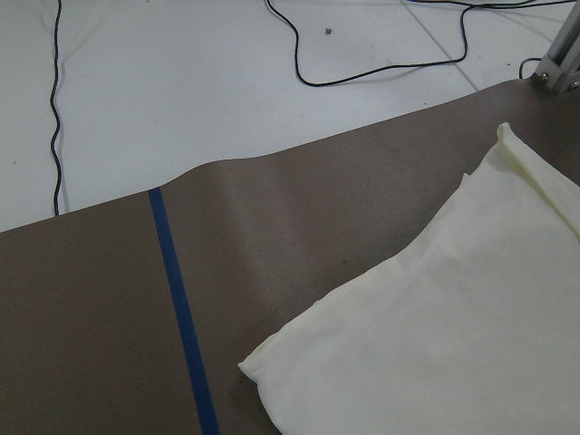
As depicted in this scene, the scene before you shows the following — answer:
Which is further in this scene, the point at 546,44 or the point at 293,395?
the point at 546,44

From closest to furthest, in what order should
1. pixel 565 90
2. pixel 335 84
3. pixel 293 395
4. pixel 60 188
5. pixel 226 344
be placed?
pixel 293 395
pixel 226 344
pixel 565 90
pixel 60 188
pixel 335 84

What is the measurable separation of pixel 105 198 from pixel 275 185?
23.5cm

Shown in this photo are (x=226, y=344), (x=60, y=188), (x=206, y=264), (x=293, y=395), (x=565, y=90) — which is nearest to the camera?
(x=293, y=395)

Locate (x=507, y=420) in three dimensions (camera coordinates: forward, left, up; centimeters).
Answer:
(25.4, -13.2, -12.2)

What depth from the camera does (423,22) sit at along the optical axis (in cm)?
63.0

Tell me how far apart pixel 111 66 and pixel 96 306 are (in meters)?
0.42

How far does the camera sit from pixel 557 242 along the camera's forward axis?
31.7 cm

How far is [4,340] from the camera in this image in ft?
0.94

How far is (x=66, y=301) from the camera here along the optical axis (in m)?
0.30

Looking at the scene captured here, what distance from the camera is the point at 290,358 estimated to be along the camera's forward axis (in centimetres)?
26.9

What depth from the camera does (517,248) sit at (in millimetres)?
315

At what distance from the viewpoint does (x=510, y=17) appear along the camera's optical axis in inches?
24.79

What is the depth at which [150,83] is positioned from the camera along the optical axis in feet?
1.88

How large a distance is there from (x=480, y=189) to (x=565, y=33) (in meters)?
0.16

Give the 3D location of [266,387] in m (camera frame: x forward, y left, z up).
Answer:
(0.261, 0.015, -0.104)

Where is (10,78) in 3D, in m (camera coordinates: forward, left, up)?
(0.586, 0.392, 0.198)

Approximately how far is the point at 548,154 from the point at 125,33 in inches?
23.06

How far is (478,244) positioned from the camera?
318 millimetres

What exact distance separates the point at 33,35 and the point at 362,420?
27.57 inches

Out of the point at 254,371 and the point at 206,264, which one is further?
the point at 206,264

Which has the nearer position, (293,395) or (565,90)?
(293,395)

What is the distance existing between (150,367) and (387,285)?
0.560 ft
